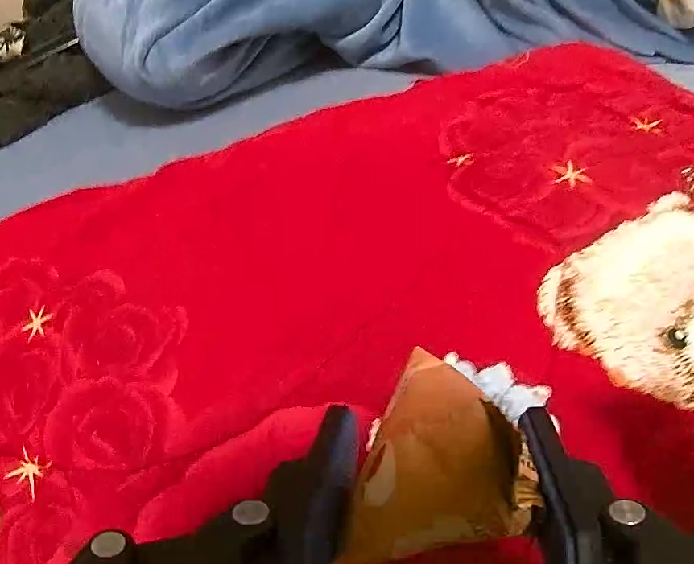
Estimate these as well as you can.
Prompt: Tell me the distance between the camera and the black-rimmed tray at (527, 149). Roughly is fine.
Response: I can't answer that: there isn't a black-rimmed tray in the photo.

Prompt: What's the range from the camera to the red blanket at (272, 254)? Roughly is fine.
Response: 10 inches

